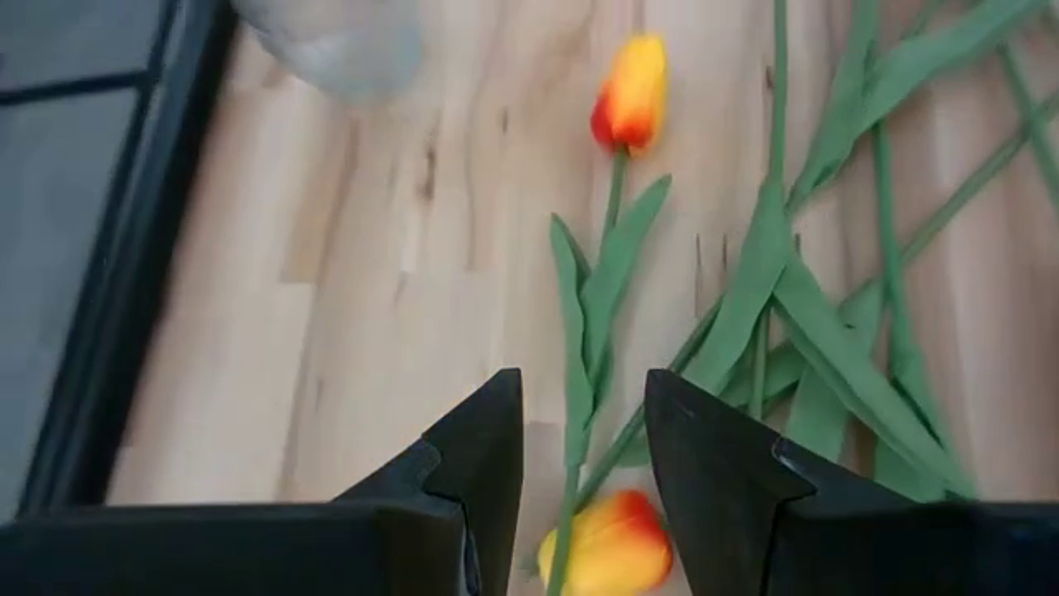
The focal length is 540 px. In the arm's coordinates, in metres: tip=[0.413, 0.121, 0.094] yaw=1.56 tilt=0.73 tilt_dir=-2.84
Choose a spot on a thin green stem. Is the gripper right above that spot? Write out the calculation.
Thin green stem: at (560, 557)
Spot straight below the gripper: (633, 437)
Error right in the image ≈ -0.025 m
Error up in the image ≈ -0.039 m
Image right, in the arm's axes = (cos(yaw), sin(yaw)) = (cos(1.56), sin(1.56)) = (0.011, 1.000)
Image up, in the arm's axes = (-sin(yaw), cos(yaw)) = (-1.000, 0.011)
Move = error right · image right + error up · image up = -0.025 · (0.011, 1.000) + (-0.039) · (-1.000, 0.011) = (0.039, -0.025) m
Goal = tip + move = (0.413, 0.121) + (0.039, -0.025) = (0.452, 0.096) m
Length of the move = √(0.039² + (-0.025)²) = 0.046 m
Lined up (within 0.02 m)? 0.046 ≥ 0.02, so no
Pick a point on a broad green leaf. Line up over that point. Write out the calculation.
Broad green leaf: at (579, 388)
Spot straight below the gripper: (633, 437)
Error right in the image ≈ -0.019 m
Error up in the image ≈ 0.019 m
Image right, in the arm's axes = (cos(yaw), sin(yaw)) = (cos(1.56), sin(1.56)) = (0.011, 1.000)
Image up, in the arm's axes = (-sin(yaw), cos(yaw)) = (-1.000, 0.011)
Move = error right · image right + error up · image up = -0.019 · (0.011, 1.000) + 0.019 · (-1.000, 0.011) = (-0.019, -0.019) m
Goal = tip + move = (0.413, 0.121) + (-0.019, -0.019) = (0.394, 0.102) m
Length of the move = √((-0.019)² + (-0.019)²) = 0.027 m
Lined up to begin with (within 0.02 m)? 0.027 ≥ 0.02, so no
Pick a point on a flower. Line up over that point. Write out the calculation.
Flower: at (631, 105)
Spot straight below the gripper: (633, 437)
Error right in the image ≈ 0.011 m
Error up in the image ≈ 0.128 m
Image right, in the arm's axes = (cos(yaw), sin(yaw)) = (cos(1.56), sin(1.56)) = (0.011, 1.000)
Image up, in the arm's axes = (-sin(yaw), cos(yaw)) = (-1.000, 0.011)
Move = error right · image right + error up · image up = 0.011 · (0.011, 1.000) + 0.128 · (-1.000, 0.011) = (-0.128, 0.012) m
Goal = tip + move = (0.413, 0.121) + (-0.128, 0.012) = (0.285, 0.133) m
Length of the move = √((-0.128)² + 0.012²) = 0.129 m
Lined up to begin with (within 0.02 m)? 0.129 ≥ 0.02, so no
